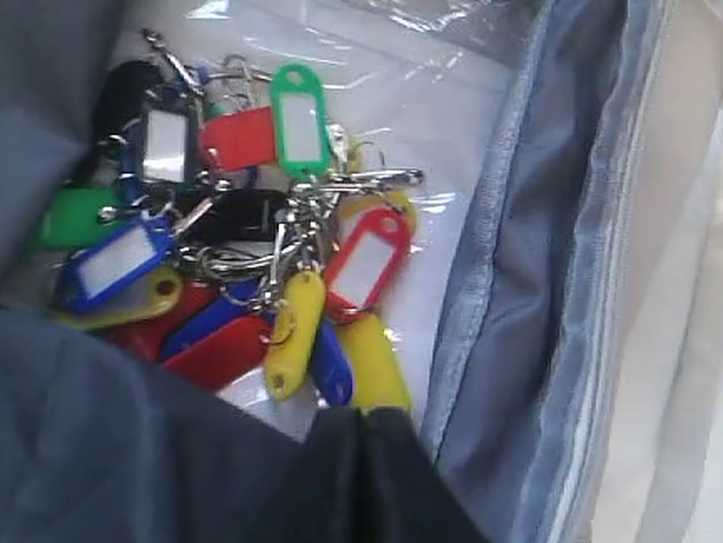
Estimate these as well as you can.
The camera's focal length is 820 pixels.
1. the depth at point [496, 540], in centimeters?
I'd estimate 21 cm.
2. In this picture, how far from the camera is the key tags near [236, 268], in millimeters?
Close to 306 mm.
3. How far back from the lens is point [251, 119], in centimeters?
32 cm or so.
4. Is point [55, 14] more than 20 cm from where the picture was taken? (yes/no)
Yes.
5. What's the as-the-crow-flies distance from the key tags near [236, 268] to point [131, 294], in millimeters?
Best guess: 39 mm.
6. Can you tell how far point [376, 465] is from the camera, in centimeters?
Close to 10 cm.
